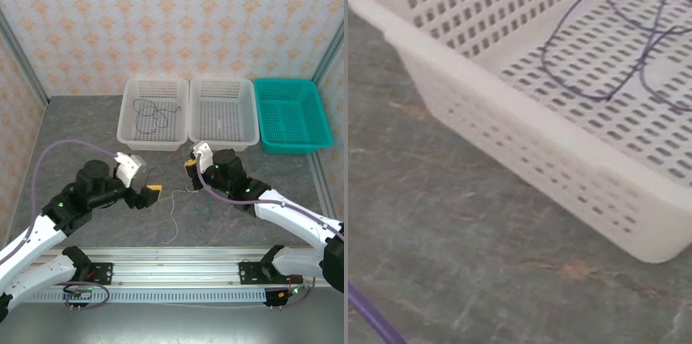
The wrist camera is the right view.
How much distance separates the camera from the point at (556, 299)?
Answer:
The distance between the lens and the point at (556, 299) is 32.4 centimeters.
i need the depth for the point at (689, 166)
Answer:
The distance from the camera to the point at (689, 166) is 38.5 centimeters.
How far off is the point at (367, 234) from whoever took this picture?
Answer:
The point at (367, 234) lies at roughly 34.6 centimeters from the camera.
